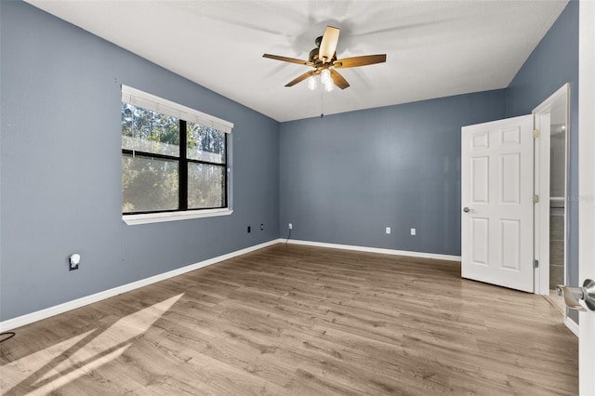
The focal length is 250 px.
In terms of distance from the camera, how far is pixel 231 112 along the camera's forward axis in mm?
4348

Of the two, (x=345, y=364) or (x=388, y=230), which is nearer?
(x=345, y=364)

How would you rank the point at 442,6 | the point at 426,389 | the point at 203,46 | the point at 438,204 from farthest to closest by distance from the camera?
the point at 438,204, the point at 203,46, the point at 442,6, the point at 426,389

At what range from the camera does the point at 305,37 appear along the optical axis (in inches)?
102

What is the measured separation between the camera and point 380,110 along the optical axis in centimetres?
471

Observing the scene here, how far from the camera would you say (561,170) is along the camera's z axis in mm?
3102

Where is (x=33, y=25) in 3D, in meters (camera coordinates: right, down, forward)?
(-2.31, -1.51, 2.17)

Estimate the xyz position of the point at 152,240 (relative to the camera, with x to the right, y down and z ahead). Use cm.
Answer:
(-183, 53, 313)

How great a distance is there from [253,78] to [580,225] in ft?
12.0

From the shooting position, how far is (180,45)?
8.97 feet

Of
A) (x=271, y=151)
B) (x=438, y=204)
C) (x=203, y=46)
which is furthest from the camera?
(x=271, y=151)

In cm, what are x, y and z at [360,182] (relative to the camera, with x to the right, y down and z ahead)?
(125, -30, 492)

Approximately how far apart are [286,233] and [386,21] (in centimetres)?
431

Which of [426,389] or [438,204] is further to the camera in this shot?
[438,204]

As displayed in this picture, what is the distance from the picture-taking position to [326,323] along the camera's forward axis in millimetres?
2148

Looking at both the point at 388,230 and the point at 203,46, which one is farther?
the point at 388,230

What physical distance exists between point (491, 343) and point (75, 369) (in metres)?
2.91

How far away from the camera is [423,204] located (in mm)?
4391

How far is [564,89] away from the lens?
217 cm

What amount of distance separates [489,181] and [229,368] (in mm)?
3498

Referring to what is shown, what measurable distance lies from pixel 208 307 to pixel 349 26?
3.10 metres

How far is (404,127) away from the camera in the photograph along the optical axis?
451 cm

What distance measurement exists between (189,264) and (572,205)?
4261 mm
